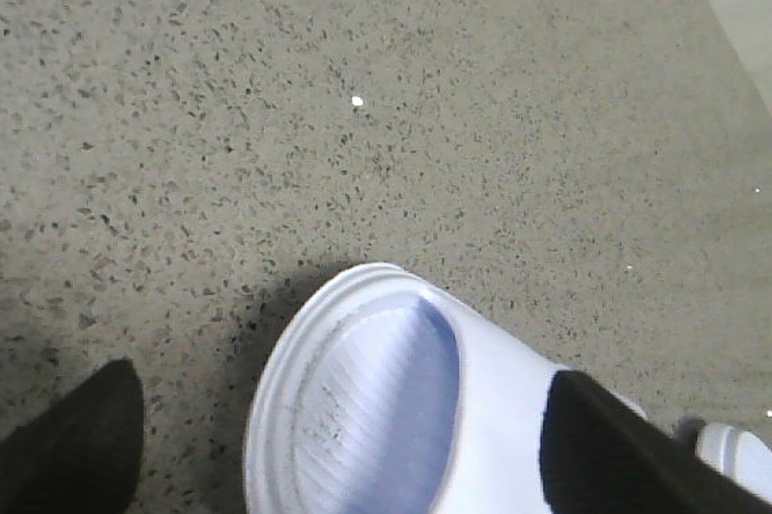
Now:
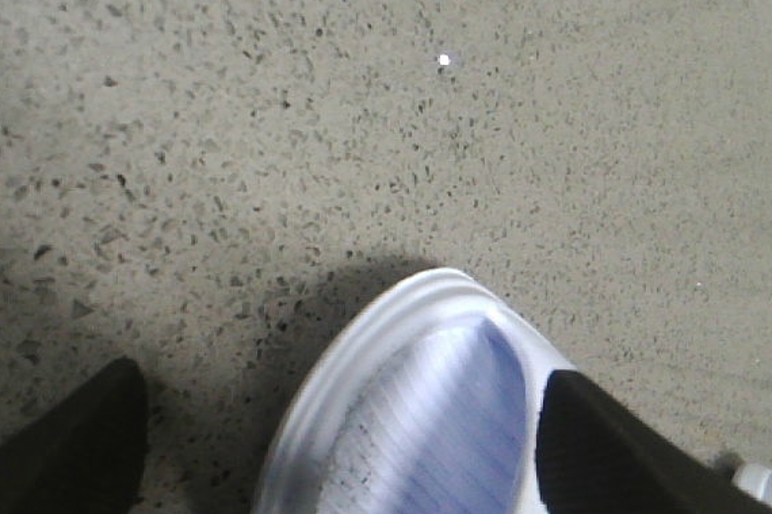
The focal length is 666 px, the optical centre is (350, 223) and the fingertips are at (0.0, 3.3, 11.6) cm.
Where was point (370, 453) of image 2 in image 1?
[337, 413]
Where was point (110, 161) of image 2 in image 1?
[94, 205]
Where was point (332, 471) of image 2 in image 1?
[304, 423]
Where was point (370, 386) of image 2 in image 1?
[326, 355]
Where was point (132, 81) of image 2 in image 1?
[103, 144]
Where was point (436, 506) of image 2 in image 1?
[401, 459]
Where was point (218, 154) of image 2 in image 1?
[179, 193]
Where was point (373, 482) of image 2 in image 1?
[343, 437]
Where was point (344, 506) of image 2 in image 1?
[320, 455]
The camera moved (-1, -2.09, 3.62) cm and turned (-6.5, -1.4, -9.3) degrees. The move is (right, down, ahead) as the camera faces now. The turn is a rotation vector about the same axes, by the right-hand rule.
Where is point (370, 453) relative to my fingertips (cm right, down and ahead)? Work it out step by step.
Match in image 1: (337, 413)
Lens distortion: small
Corrected for the turn = (337, 413) rotated by (6.5, 1.4, 9.3) degrees = (330, 331)
Disparity in y = 331 − 453 = -122 px
Pixels from centre = 331 − 223 = 108 px
Depth = (focal length × move down − pixels from centre × move ahead) ÷ disparity = (666 × (-2.09) − 108 × 3.62) ÷ (-122) = (-1391.94 − 390.96) ÷ (-122) = -1782.9 ÷ (-122) = 14.6 cm
Right of the camera = (x − centre x) × depth ÷ focal length = (370 − 350) × 14.6 ÷ 666 = 0.4 cm
Down from the camera = (y − centre y) × depth ÷ focal length = (453 − 223) × 14.6 ÷ 666 = 5.0 cm
From the fingertips = (right, down, depth) − fingertips = (0.4, 5.0, 14.6) − (0.0, 3.3, 11.6) = (0.4, 1.7, 3.0) cm
Would closing now pinch that exact spot? no
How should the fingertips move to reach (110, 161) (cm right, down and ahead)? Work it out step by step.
Match in image 1: (94, 205)
Lens distortion: small
Corrected for the turn = (94, 205) rotated by (6.5, 1.4, 9.3) degrees = (122, 89)
Disparity in y = 89 − 161 = -72 px
Pixels from centre = 89 − 223 = -134 px
Depth = (focal length × move down − pixels from centre × move ahead) ÷ disparity = (666 × (-2.09) − (-134) × 3.62) ÷ (-72) = (-1391.94 − (-485.08)) ÷ (-72) = -906.86 ÷ (-72) = 12.6 cm
Right of the camera = (x − centre x) × depth ÷ focal length = (110 − 350) × 12.6 ÷ 666 = -4.5 cm
Down from the camera = (y − centre y) × depth ÷ focal length = (161 − 223) × 12.6 ÷ 666 = -1.2 cm
From the fingertips = (right, down, depth) − fingertips = (-4.5, -1.2, 12.6) − (0.0, 3.3, 11.6) = (-4.5, -4.5, 1.0) cm
Would closing now pinch that exact spot? no
